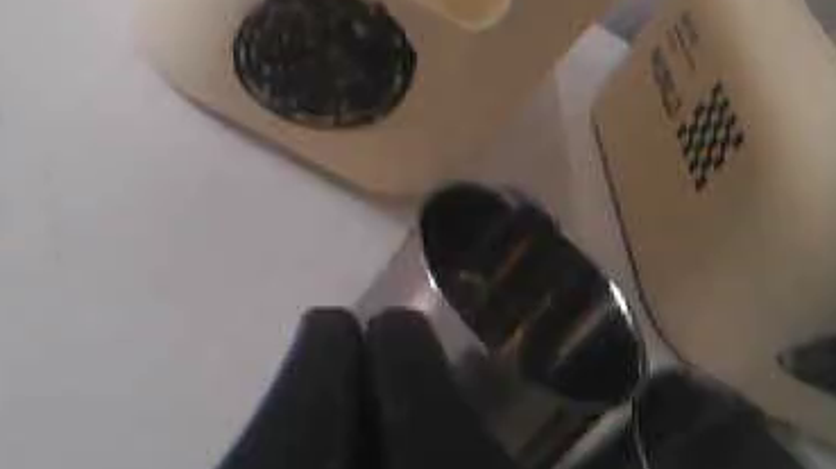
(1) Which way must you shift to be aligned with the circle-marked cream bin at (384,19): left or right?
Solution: right
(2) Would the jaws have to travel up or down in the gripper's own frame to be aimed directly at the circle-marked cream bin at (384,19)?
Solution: down
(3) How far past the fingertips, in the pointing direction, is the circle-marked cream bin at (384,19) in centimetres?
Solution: 29.5cm
